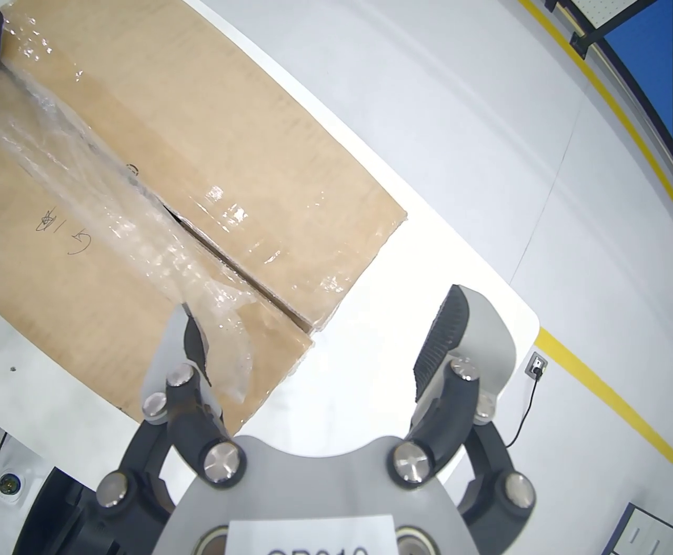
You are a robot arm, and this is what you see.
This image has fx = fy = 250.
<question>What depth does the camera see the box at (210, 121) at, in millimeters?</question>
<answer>about 158 mm</answer>
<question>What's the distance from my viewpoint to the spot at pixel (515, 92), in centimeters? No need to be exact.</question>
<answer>about 121 cm</answer>
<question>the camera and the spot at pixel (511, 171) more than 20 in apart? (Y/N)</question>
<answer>Y</answer>
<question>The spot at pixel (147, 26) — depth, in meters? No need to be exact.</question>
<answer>about 0.15 m</answer>
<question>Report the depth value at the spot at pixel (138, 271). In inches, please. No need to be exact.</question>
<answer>about 6 in</answer>
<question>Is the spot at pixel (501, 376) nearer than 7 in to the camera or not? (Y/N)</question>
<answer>Y</answer>
